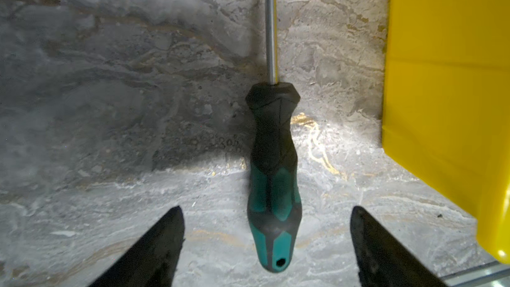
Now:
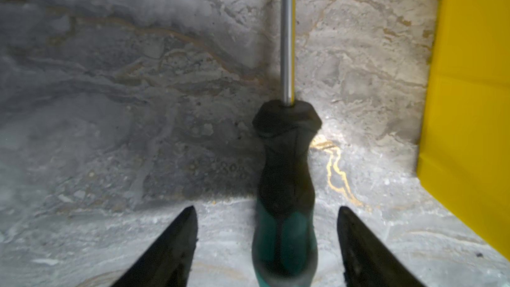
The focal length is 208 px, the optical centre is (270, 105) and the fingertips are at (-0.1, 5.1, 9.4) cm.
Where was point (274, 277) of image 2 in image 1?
[266, 225]
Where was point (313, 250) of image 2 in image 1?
[297, 203]
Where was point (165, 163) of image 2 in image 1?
[171, 139]
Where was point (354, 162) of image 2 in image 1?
[330, 136]
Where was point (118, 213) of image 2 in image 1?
[130, 186]
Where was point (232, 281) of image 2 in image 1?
[230, 247]
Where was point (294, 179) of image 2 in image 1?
[280, 142]
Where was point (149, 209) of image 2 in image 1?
[157, 181]
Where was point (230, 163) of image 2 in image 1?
[227, 138]
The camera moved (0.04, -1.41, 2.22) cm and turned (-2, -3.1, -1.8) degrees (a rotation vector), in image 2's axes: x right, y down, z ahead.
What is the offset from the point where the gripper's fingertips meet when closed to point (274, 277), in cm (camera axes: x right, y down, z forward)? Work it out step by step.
Same point in image 1: (266, 225)
Lens distortion: small
Without the rotation = (266, 225) rotated by (2, 3.1, 1.8) degrees = (274, 215)
Shift in y = 215 - 277 = -62 px
Pixels from centre = 215 - 105 = 110 px
Depth = (focal length * move down - pixels from centre * move ahead) / shift = (208 * (-1.41) - 110 * 2.22) / (-62) = (-293.28 - 244.2) / (-62) = -537.48 / (-62) = 8.7 cm
Right of the camera: about 0.2 cm
Down from the camera: about 6.7 cm
From the fingertips = (right, down, depth) - fingertips = (0.2, 6.7, 8.7) - (-0.1, 5.1, 9.4) = (0.3, 1.6, -0.7) cm
Between the fingers? maybe
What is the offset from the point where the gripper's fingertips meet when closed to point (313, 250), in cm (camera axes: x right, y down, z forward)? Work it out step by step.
Same point in image 1: (297, 203)
Lens distortion: small
Without the rotation = (297, 203) rotated by (2, 3.1, 1.8) degrees = (305, 196)
Shift in y = 196 - 250 = -54 px
Pixels from centre = 196 - 105 = 91 px
Depth = (focal length * move down - pixels from centre * move ahead) / shift = (208 * (-1.41) - 91 * 2.22) / (-54) = (-293.28 - 202.02) / (-54) = -495.3 / (-54) = 9.2 cm
Right of the camera: about 1.9 cm
Down from the camera: about 6.0 cm
From the fingertips = (right, down, depth) - fingertips = (1.9, 6.0, 9.2) - (-0.1, 5.1, 9.4) = (2.0, 0.9, -0.2) cm
Between the fingers? yes
